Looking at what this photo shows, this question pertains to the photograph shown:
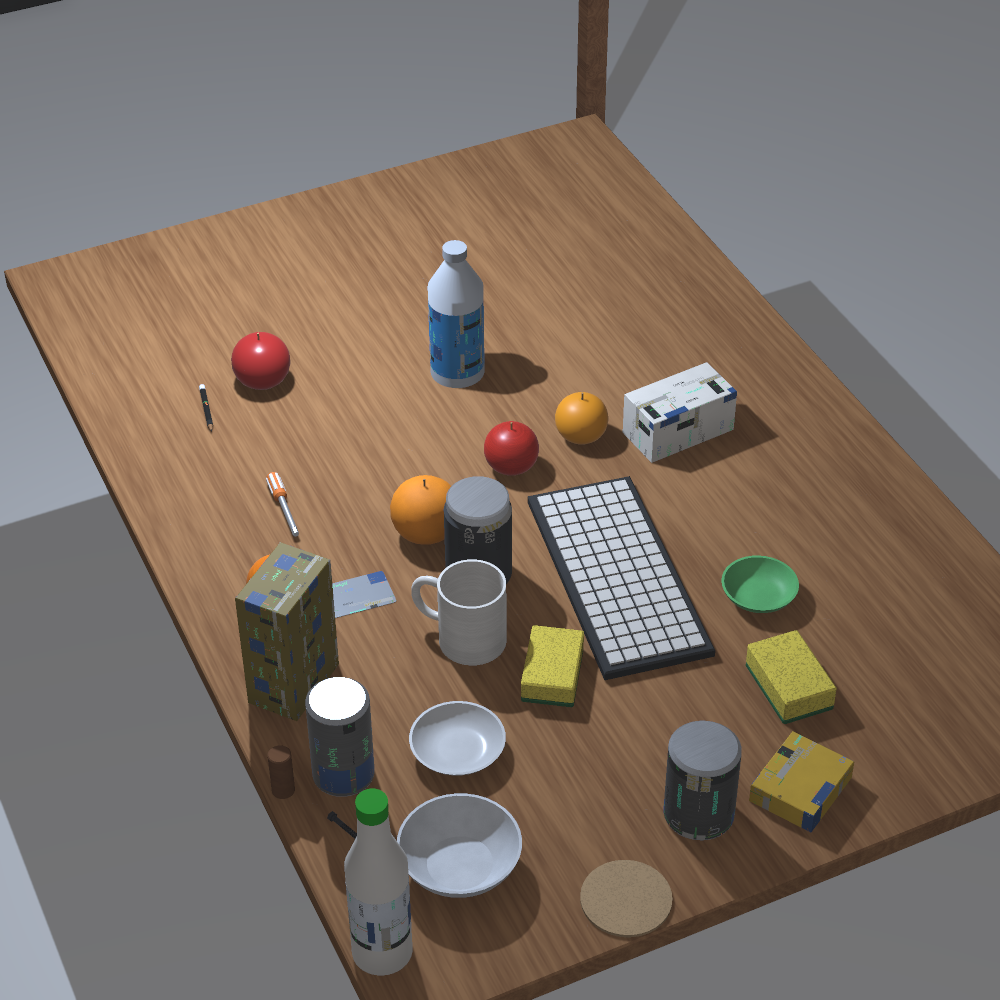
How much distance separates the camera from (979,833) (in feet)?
10.208

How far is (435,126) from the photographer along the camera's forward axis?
4.480m

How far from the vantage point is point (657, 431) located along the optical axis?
2.597 metres

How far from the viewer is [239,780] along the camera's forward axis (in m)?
3.190

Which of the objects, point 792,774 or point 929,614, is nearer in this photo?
point 792,774

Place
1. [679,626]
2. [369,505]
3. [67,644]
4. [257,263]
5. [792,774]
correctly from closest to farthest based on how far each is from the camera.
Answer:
[792,774] < [679,626] < [369,505] < [257,263] < [67,644]

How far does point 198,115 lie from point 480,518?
93.47 inches

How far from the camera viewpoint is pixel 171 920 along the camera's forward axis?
3005 mm

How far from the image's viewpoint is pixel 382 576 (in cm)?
248.6

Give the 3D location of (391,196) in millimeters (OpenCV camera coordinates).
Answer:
(-155, -434, 3048)

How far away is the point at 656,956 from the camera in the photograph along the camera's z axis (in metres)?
2.957

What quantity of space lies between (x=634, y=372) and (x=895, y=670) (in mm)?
586

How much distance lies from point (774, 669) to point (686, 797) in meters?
0.235

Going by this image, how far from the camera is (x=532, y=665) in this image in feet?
7.680

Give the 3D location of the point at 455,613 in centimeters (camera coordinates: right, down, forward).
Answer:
(-4.9, 12.4, 233.3)

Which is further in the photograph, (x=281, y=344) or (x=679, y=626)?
(x=281, y=344)

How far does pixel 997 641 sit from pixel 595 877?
0.570m
